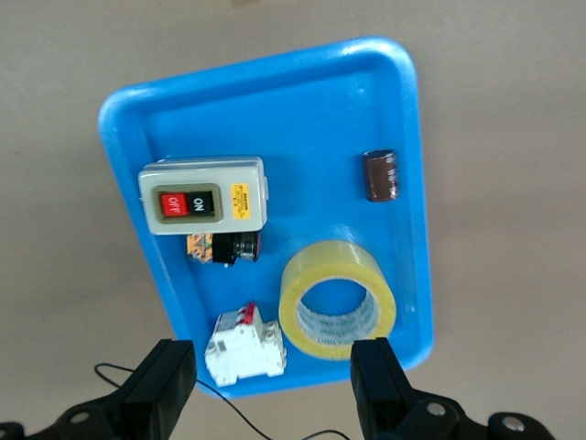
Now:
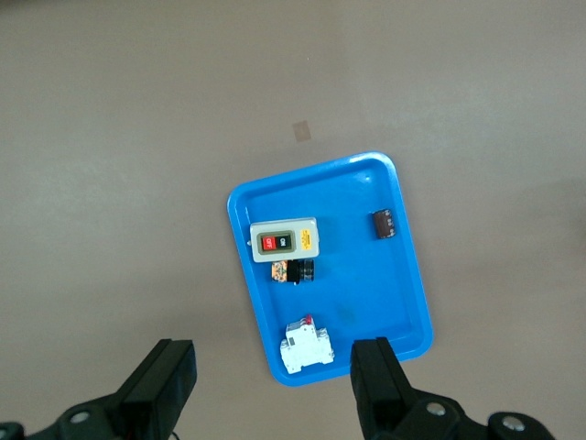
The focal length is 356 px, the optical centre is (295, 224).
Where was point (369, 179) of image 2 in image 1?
[365, 91]
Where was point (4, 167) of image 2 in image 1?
out of view
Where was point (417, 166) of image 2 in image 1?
[454, 72]
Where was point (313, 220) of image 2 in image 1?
[257, 165]
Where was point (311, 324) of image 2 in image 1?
[252, 324]
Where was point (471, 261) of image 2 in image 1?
[507, 238]
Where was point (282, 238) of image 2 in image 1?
[198, 198]
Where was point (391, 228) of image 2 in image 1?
[393, 186]
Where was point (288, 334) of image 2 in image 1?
[217, 336]
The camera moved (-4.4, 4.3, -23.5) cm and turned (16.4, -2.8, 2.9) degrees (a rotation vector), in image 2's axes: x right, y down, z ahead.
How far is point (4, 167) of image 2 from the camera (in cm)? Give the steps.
In image 1: out of view, so can't triangulate
Estimated depth ~ 57.0 cm
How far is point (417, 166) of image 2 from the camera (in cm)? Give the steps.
In image 1: (454, 72)
Lens distortion: small
Without the rotation = (454, 72) rotated by (-16.4, 2.8, -2.9) degrees = (457, 172)
Disparity in x = 457 - 417 = 40 px
Pixels from centre = 457 - 295 = 162 px
Depth = (focal length * move right - pixels from centre * move ahead) / disparity = (356 * (-4.4) - 162 * (-23.5)) / 40 = (-1566.4 - (-3807)) / 40 = 2240.6 / 40 = 56.0 cm
